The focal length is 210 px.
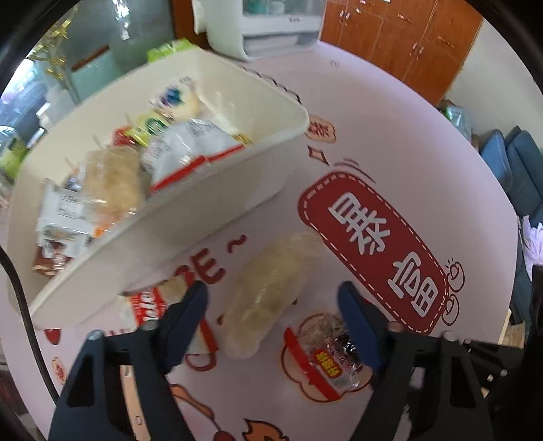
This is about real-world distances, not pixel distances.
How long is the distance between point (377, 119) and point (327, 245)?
249 mm

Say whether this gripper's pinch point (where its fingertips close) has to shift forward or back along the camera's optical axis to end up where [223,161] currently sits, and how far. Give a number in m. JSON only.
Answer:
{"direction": "back", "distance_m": 0.020}

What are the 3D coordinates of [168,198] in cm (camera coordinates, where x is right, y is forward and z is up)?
(-5.5, 10.2, 1.7)

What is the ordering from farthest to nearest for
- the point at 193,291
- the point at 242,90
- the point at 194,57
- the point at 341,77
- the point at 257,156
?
the point at 341,77
the point at 194,57
the point at 242,90
the point at 257,156
the point at 193,291

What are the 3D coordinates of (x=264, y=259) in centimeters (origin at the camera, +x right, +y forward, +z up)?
(-0.4, 13.6, -1.9)

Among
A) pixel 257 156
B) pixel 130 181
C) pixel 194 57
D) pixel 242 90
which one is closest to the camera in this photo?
pixel 257 156

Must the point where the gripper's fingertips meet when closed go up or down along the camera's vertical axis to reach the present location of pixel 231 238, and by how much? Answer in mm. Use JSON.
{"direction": "up", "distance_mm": 27}

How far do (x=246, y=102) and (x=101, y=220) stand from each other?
177 mm

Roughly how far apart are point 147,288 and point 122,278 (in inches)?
1.18

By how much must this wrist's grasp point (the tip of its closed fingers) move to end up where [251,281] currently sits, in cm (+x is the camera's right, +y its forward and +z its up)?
(-1.2, 0.1, 0.2)

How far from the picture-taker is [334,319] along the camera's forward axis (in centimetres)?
15.7

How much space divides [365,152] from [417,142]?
0.14m

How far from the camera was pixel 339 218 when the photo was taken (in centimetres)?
20.0

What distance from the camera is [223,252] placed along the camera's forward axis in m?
0.18

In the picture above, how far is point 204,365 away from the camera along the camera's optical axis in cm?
14.1

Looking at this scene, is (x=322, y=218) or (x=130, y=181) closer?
(x=130, y=181)

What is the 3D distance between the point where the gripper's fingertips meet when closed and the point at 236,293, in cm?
2.4

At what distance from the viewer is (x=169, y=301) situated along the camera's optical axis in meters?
0.15

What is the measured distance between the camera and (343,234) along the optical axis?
19.3cm

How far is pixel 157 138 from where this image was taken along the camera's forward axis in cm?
15.7

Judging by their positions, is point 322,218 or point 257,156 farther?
point 322,218

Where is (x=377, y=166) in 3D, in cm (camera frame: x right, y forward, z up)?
(13.7, 23.3, 8.1)

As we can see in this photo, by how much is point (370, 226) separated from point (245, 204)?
12.8 centimetres

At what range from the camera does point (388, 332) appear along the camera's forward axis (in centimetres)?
6.6

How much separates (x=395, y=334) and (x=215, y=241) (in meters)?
0.16

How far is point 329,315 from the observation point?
0.16 m
